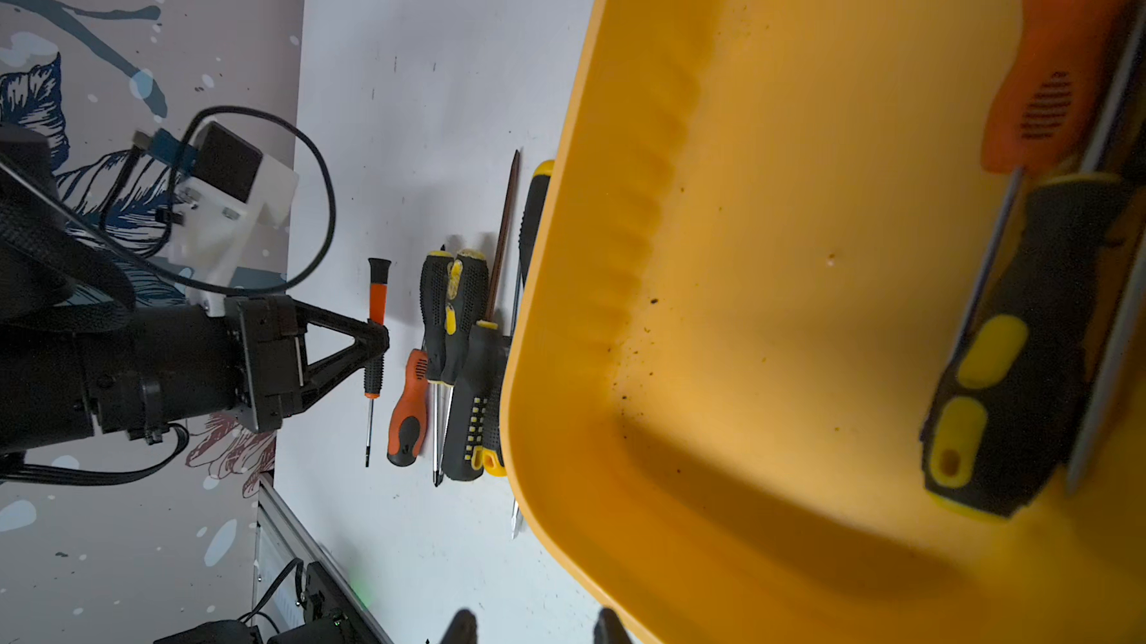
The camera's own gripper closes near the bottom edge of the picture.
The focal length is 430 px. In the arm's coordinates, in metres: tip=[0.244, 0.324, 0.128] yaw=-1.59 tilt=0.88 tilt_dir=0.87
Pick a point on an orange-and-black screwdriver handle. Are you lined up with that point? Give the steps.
Orange-and-black screwdriver handle: pixel (1010, 395)
Where the gripper would land if it went straight down: (710, 532)
Gap right in the picture ~ 0.080 m
Gap up in the picture ~ 0.049 m
Picture right, in the arm's axes = (cos(yaw), sin(yaw)) = (cos(-1.59), sin(-1.59)) = (-0.019, -1.000)
Picture up, in the arm's axes = (-sin(yaw), cos(yaw)) = (1.000, -0.019)
Move = gap right * picture right + gap up * picture up = 0.080 * (-0.019, -1.000) + 0.049 * (1.000, -0.019) = (0.047, -0.081) m
New position = tip + move = (0.244, 0.324) + (0.047, -0.081) = (0.291, 0.243) m
Length of the move = sqrt(0.047**2 + (-0.081)**2) = 0.094 m
Lined up (within 0.02 m)? 0.094 >= 0.02, so no
